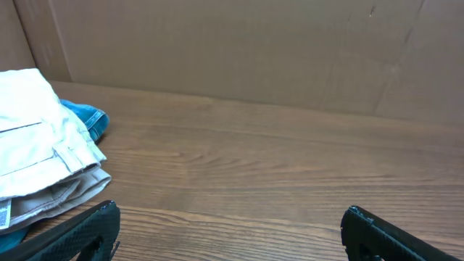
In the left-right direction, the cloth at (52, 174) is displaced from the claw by 7.3 inches to the left.
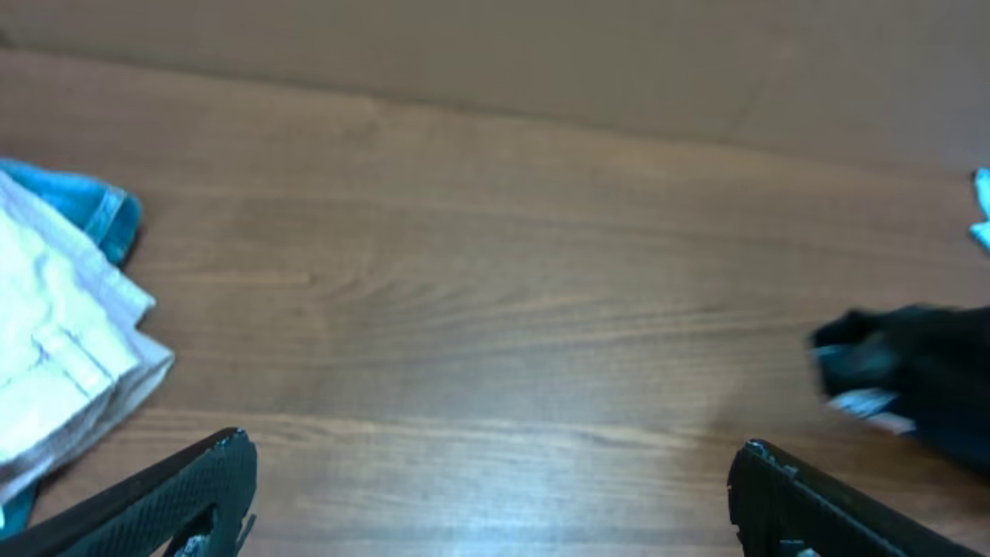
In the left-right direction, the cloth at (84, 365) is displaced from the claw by 9.0 inches to the left.
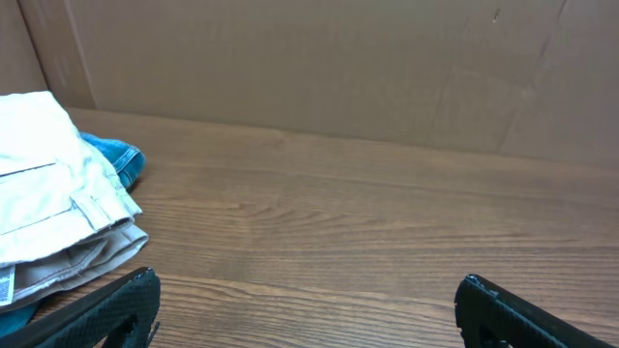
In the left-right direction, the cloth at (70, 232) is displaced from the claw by 7.3 inches to the left.
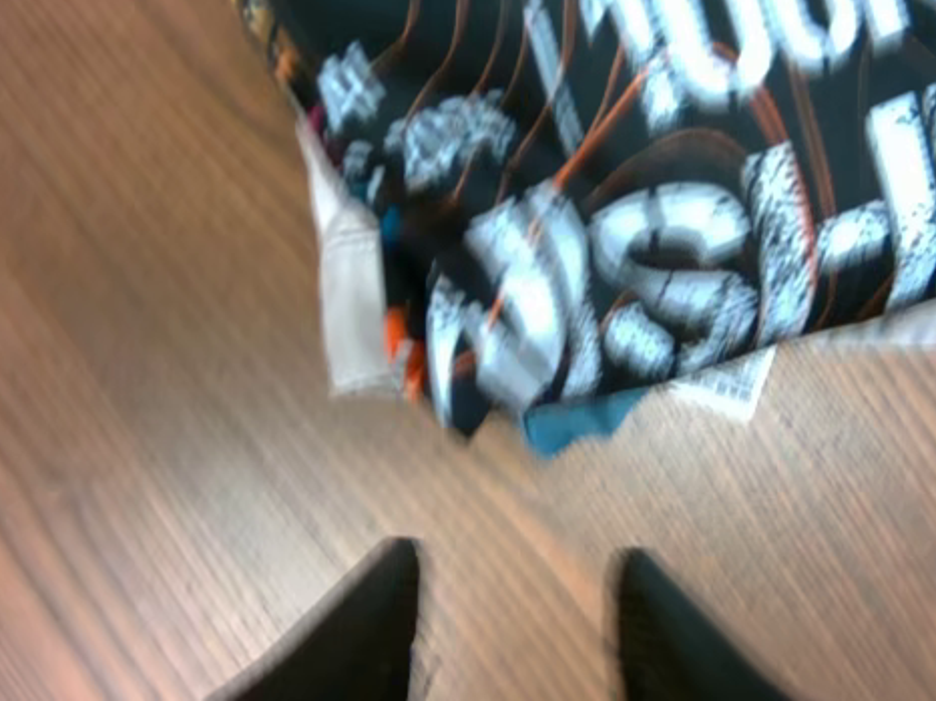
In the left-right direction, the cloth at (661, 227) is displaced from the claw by 1.2 inches to the right.
